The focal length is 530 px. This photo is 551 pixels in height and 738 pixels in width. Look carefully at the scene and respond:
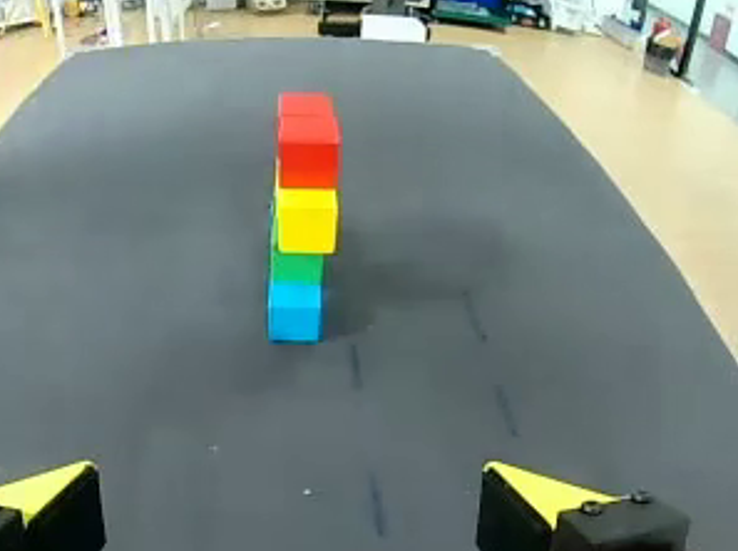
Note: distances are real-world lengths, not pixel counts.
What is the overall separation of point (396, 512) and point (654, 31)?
193.72 inches

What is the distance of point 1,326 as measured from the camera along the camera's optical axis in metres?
0.29

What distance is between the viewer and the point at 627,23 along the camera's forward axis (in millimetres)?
4332

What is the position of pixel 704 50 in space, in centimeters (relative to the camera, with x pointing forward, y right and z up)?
(381.4, 316.5, 206.4)

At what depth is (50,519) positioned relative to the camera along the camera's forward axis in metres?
0.07

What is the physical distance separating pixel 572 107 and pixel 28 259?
299.1 centimetres

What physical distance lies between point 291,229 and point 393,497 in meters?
0.15

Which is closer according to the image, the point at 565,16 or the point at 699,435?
the point at 699,435

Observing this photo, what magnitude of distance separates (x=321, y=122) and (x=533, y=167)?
11.96 inches

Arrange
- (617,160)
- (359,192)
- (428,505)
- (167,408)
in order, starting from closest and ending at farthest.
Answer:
(428,505), (167,408), (359,192), (617,160)

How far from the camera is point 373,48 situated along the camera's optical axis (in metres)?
0.74

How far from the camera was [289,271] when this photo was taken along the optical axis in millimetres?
294

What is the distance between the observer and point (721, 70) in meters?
3.66

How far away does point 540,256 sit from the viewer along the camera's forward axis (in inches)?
15.67

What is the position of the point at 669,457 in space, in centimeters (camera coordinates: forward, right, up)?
(27.1, 18.8, -10.9)

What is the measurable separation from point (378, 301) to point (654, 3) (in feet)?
17.62

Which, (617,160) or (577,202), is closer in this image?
(577,202)

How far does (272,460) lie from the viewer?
250 millimetres

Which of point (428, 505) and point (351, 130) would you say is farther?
point (351, 130)

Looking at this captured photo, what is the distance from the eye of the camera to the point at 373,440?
0.27 meters

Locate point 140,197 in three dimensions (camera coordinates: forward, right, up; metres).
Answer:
(0.405, -0.189, 0.067)

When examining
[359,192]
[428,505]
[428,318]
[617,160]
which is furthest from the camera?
[617,160]

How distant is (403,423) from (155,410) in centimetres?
13.6
